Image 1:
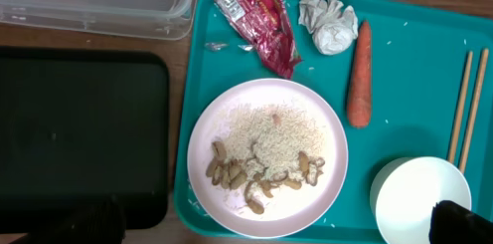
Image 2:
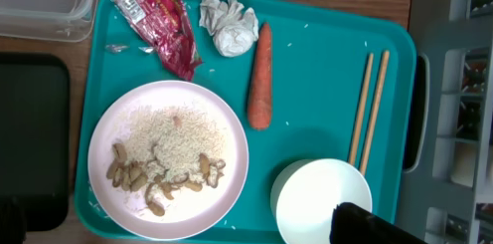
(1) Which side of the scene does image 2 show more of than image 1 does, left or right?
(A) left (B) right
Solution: B
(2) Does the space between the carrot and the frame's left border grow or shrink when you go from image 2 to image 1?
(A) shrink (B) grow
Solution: B
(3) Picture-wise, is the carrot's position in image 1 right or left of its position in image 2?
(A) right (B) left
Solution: A
